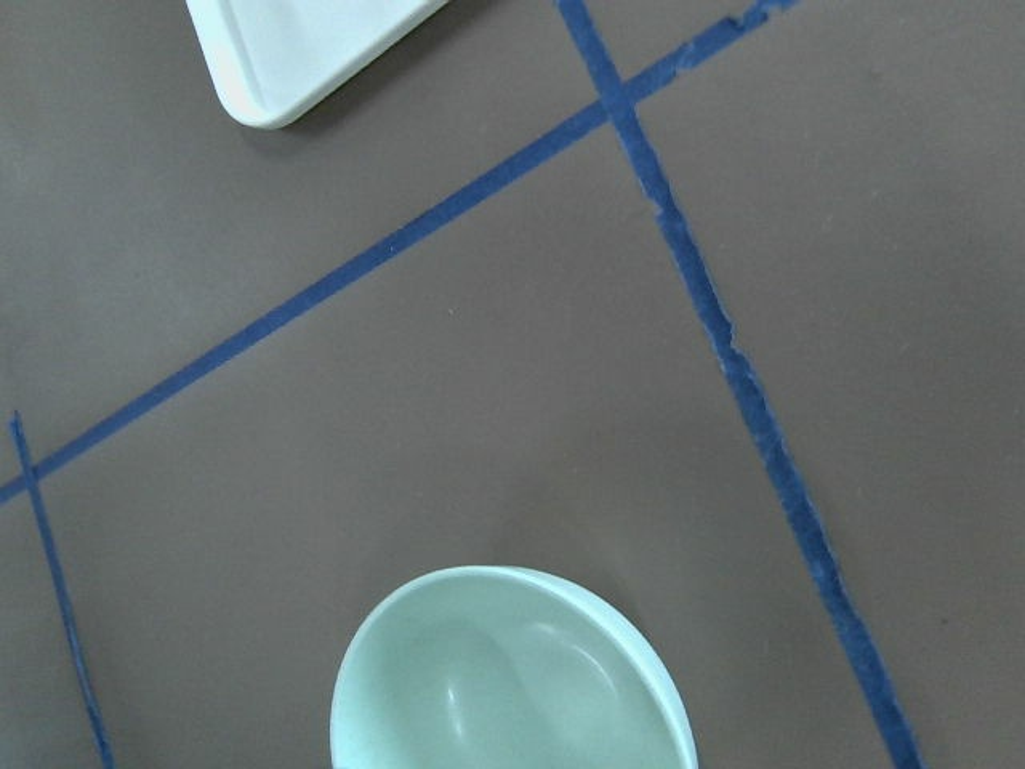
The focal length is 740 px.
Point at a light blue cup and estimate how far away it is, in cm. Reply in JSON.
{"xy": [482, 665], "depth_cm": 29.9}
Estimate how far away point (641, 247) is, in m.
0.28
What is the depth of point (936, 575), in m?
0.24
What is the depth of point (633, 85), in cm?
28.2
